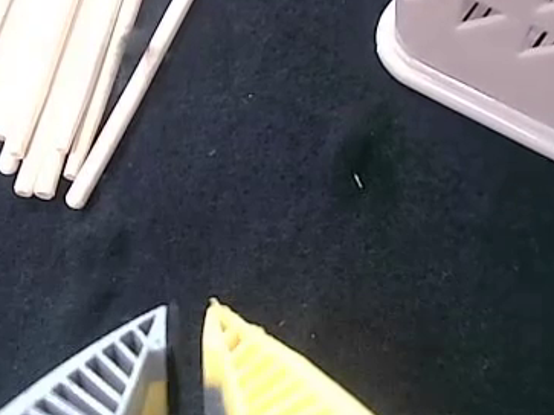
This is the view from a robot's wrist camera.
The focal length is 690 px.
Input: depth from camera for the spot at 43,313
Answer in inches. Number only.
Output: 6.9
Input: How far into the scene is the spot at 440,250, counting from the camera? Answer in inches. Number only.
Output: 6.9
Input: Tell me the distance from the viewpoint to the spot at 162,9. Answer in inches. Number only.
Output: 8.2
